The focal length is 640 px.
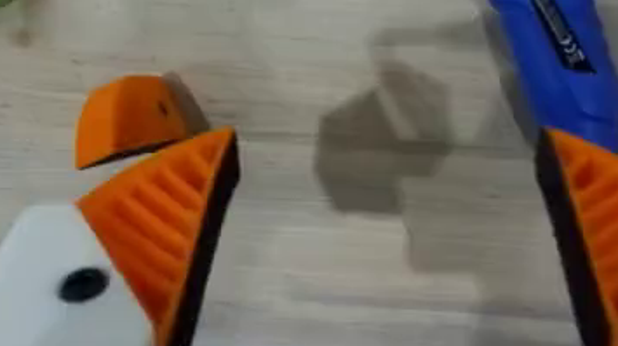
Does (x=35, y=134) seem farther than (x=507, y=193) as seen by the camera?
Yes

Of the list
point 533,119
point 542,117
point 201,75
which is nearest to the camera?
point 542,117

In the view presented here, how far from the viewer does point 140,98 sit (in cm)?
32.8

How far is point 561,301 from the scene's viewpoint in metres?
0.359

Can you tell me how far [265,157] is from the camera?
1.240 ft

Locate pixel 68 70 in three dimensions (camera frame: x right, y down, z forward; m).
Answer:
(-0.141, -0.062, 0.392)

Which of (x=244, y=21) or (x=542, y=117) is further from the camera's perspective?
(x=244, y=21)

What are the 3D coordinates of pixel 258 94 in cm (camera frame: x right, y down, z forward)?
(-2.9, -4.6, 37.3)

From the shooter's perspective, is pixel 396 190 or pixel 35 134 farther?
pixel 35 134

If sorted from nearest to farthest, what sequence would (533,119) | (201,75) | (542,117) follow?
1. (542,117)
2. (533,119)
3. (201,75)

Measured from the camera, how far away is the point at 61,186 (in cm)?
40.4

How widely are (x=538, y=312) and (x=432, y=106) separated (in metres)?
0.133

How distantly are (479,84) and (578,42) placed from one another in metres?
0.067

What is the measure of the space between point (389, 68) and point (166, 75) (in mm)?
131

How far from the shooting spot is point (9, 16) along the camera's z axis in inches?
15.49

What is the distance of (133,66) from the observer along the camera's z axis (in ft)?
1.260

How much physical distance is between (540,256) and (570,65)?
0.387 feet

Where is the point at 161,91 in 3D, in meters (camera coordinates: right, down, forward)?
(-0.078, -0.044, 0.347)

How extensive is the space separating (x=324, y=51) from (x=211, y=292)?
0.159 metres

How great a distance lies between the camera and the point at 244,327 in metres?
0.397

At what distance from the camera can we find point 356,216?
37.3cm

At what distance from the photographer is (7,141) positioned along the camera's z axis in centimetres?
40.5

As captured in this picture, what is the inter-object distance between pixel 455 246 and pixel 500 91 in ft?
0.304
